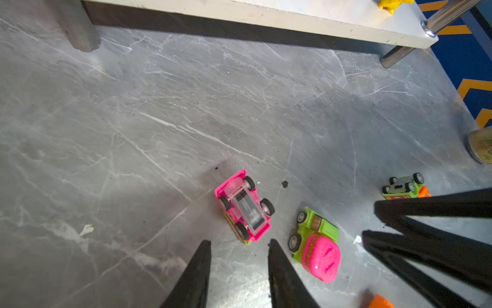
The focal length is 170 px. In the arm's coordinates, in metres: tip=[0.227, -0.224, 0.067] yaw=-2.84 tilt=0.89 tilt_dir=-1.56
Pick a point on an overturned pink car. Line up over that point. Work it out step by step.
Overturned pink car: at (243, 206)
Going straight down, the gripper lands at: (215, 241)
Error right in the image ≈ 0.012 m
Error up in the image ≈ 0.023 m
Image right, in the arm's axes = (cos(yaw), sin(yaw)) = (cos(-2.84), sin(-2.84)) = (-0.955, -0.297)
Image up, in the arm's axes = (-sin(yaw), cos(yaw)) = (0.297, -0.955)
Move = error right · image right + error up · image up = 0.012 · (-0.955, -0.297) + 0.023 · (0.297, -0.955) = (-0.005, -0.026) m
New position = tip + move = (0.227, -0.224) + (-0.005, -0.026) = (0.222, -0.250) m
Distance to move = √((-0.005)² + (-0.026)²) = 0.026 m
Already lined up (within 0.02 m)? 0.026 ≥ 0.02, so no
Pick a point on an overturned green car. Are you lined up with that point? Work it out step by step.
Overturned green car: at (404, 186)
Going straight down, the gripper lands at: (215, 241)
Error right in the image ≈ 0.221 m
Error up in the image ≈ 0.048 m
Image right, in the arm's axes = (cos(yaw), sin(yaw)) = (cos(-2.84), sin(-2.84)) = (-0.955, -0.297)
Image up, in the arm's axes = (-sin(yaw), cos(yaw)) = (0.297, -0.955)
Move = error right · image right + error up · image up = 0.221 · (-0.955, -0.297) + 0.048 · (0.297, -0.955) = (-0.197, -0.111) m
New position = tip + move = (0.227, -0.224) + (-0.197, -0.111) = (0.030, -0.335) m
Distance to move = √((-0.197)² + (-0.111)²) = 0.226 m
Lined up (within 0.02 m)? 0.226 ≥ 0.02, so no
